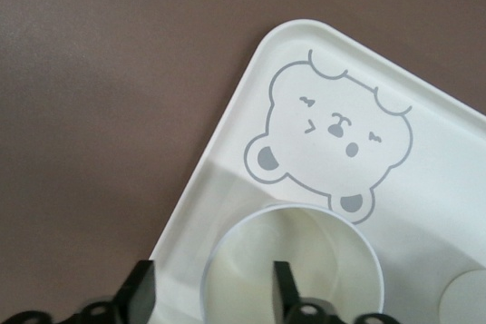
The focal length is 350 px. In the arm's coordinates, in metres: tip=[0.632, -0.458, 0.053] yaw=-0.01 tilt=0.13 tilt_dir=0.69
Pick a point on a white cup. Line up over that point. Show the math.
White cup: at (246, 277)
Where the gripper would land: (212, 285)
Gap right in the picture ≈ 0.022 m
Gap up in the picture ≈ -0.012 m, ignoring height (the point only appears above the landing spot because of the viewpoint)
Picture right, in the arm's axes = (cos(yaw), sin(yaw)) = (cos(-0.01), sin(-0.01)) = (1.000, -0.010)
Picture up, in the arm's axes = (-sin(yaw), cos(yaw)) = (0.010, 1.000)
Move = gap right × picture right + gap up × picture up = 0.022 × (1.000, -0.010) + (-0.012) × (0.010, 1.000) = (0.022, -0.012) m
Goal = tip + move = (0.632, -0.458) + (0.022, -0.012) = (0.654, -0.470) m
Length of the move = √(0.022² + (-0.012)²) = 0.025 m
Lined up before moving (within 0.02 m)? 0.025 ≥ 0.02, so no
